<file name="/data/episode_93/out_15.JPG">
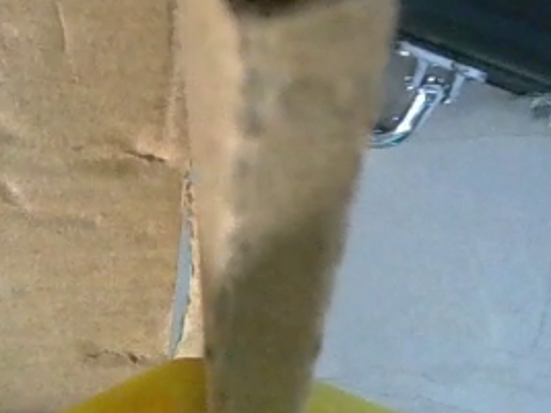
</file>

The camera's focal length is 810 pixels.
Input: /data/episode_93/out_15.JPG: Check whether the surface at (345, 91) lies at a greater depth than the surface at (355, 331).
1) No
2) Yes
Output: 1
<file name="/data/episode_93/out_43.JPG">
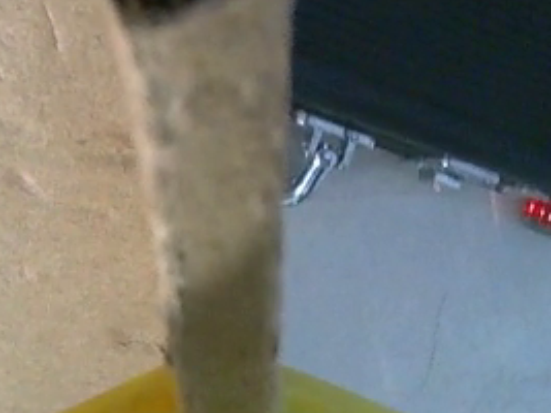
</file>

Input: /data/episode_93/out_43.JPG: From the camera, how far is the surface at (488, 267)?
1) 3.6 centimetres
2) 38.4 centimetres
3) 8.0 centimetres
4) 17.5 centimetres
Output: 2
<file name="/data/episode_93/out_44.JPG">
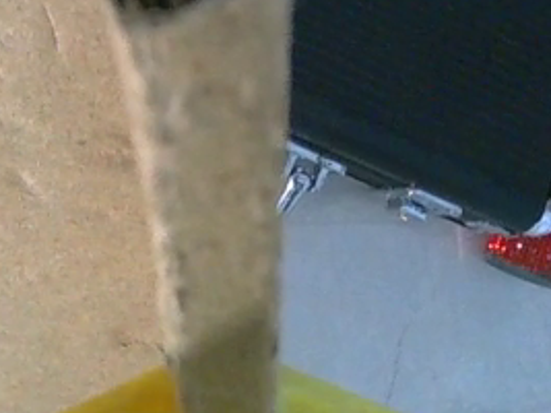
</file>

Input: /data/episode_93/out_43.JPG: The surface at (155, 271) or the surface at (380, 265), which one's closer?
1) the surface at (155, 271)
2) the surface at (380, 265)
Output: 1
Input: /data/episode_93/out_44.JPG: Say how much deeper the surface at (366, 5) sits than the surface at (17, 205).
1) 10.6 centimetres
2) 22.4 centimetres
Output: 2
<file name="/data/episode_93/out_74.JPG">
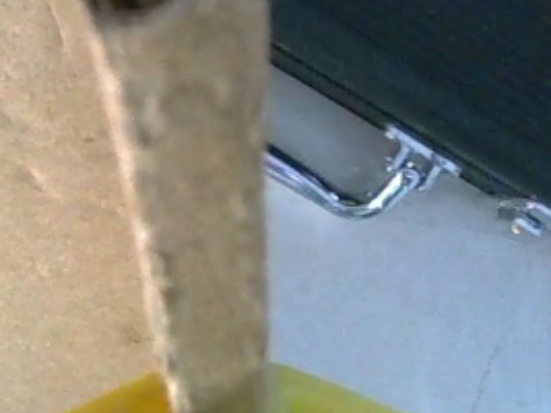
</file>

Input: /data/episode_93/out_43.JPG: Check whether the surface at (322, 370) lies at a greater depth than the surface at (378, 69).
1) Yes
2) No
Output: 1
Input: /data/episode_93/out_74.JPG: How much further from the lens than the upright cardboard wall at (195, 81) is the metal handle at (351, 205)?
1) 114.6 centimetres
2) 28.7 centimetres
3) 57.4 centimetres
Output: 2
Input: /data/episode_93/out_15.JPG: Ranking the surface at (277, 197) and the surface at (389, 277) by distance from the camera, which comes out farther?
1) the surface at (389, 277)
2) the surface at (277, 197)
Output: 1
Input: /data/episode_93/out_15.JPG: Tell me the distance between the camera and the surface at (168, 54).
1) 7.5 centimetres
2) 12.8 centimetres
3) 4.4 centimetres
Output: 1
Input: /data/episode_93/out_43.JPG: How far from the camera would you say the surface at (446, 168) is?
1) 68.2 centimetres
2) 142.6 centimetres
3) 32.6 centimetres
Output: 3
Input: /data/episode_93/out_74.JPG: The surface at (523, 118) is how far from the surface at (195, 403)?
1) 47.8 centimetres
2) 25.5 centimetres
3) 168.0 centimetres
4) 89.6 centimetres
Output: 2
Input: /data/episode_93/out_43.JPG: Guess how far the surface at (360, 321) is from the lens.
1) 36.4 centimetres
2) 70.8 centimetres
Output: 1
